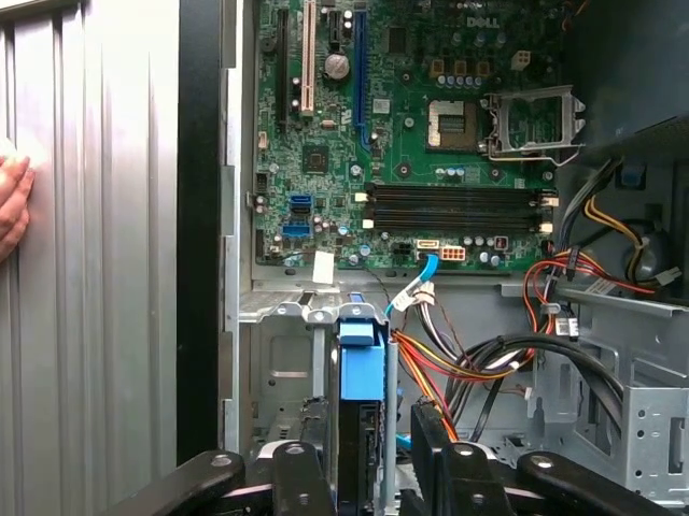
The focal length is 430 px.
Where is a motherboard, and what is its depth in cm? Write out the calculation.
Location: (417, 120)
Edge pixels: (257, 136), (575, 136)
Apparent size = 575 - 257 = 318 px
Actual size ~ 24.6 cm
Distance = focal length * actual size / apparent size = 430 * 24.6 / 318 = 33.3 cm
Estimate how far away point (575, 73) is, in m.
0.332
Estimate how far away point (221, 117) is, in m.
0.187
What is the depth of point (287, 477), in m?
0.093
